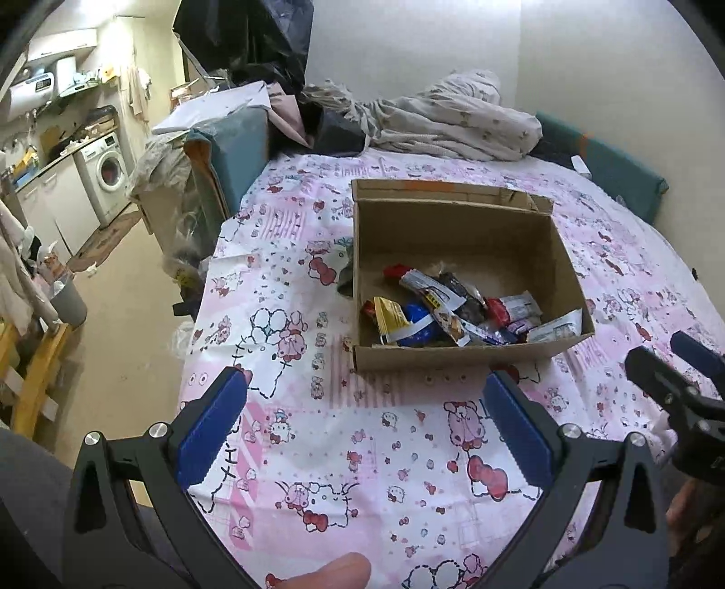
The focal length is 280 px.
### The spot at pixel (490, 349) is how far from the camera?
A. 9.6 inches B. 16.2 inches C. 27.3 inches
A

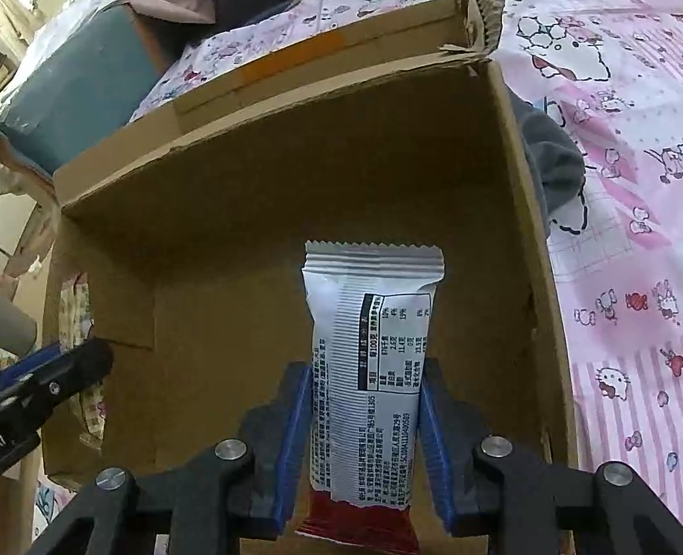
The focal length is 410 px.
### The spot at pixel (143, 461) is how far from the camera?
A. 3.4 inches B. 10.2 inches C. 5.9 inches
B

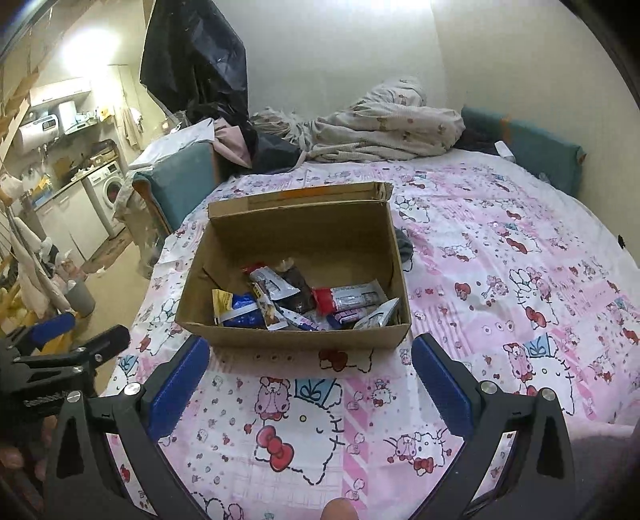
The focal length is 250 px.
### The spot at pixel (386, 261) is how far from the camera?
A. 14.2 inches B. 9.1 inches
A

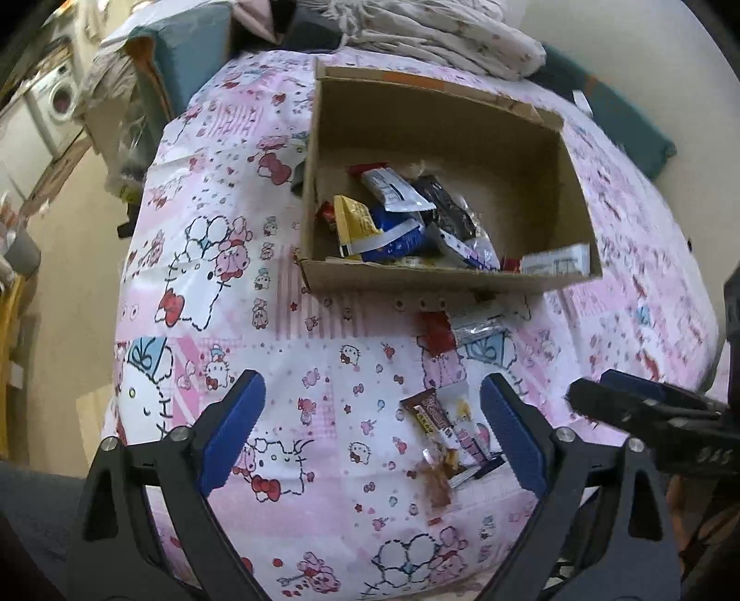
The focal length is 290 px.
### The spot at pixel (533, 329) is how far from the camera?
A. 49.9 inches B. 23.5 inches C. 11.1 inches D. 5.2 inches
C

